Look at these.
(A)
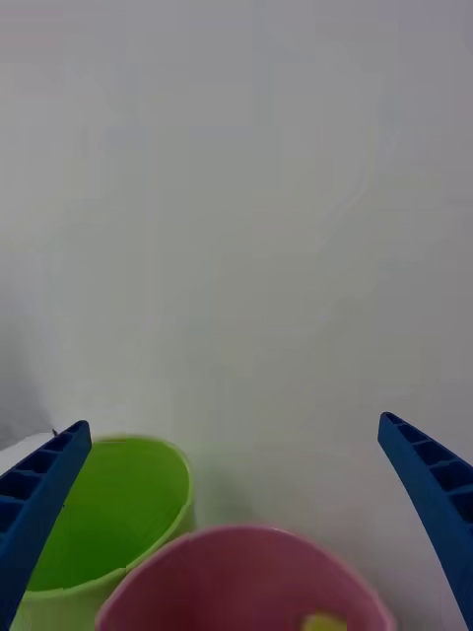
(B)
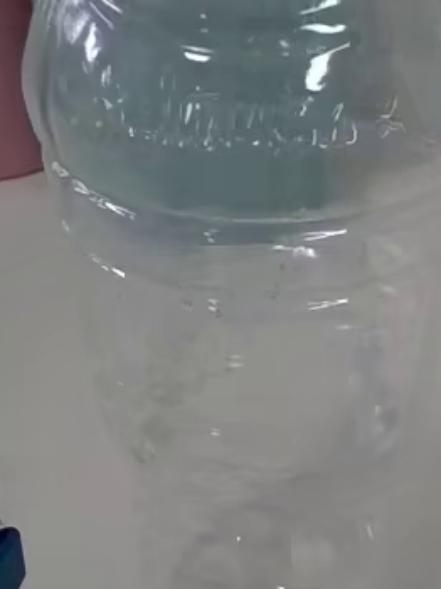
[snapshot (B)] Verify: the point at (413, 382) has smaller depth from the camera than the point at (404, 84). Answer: Yes
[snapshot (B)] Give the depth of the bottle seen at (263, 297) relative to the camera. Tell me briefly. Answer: The bottle seen at (263, 297) sits 278 millimetres from the camera.
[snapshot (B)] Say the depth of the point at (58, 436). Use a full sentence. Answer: The point at (58, 436) has a depth from the camera of 242 millimetres.
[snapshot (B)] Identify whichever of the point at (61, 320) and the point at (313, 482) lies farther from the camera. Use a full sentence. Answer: As for the point at (61, 320) and the point at (313, 482), the farther away is the point at (61, 320).
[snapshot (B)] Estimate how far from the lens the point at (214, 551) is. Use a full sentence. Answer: From the lens, the point at (214, 551) is about 200 millimetres away.
